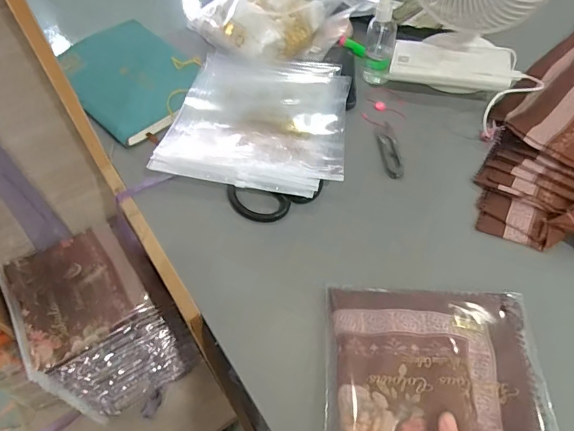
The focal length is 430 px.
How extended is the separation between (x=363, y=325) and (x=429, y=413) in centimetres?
9.2

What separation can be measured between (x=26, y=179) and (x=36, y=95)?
0.435 ft

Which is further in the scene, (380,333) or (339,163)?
(339,163)

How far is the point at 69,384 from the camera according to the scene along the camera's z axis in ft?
2.052

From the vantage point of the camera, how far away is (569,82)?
0.608 meters

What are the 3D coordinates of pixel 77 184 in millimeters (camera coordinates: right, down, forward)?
(-312, -46, 642)

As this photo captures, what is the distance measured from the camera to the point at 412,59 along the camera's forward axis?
0.617 metres

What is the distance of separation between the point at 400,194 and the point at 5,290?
1.901 feet

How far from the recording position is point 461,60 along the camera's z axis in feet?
1.962

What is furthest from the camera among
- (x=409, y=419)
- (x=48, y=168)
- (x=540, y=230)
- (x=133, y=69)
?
(x=133, y=69)

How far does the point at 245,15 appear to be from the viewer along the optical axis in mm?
678

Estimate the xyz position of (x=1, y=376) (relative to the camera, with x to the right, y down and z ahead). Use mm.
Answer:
(-453, 254, 685)

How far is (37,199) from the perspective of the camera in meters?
0.626

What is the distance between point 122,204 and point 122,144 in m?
0.102

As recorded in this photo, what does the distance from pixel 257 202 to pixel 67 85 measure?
25.2 cm

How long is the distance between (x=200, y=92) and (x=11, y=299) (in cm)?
40.0

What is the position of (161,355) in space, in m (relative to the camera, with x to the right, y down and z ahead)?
(-0.211, 0.235, 0.726)

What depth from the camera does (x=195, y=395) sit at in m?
0.774

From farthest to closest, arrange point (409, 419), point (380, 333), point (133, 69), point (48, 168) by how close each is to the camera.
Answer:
1. point (133, 69)
2. point (48, 168)
3. point (380, 333)
4. point (409, 419)

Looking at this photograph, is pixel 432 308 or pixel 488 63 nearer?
pixel 432 308

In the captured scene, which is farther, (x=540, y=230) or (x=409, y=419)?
(x=540, y=230)

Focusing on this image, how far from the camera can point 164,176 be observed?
21.82 inches

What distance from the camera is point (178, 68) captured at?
670 mm
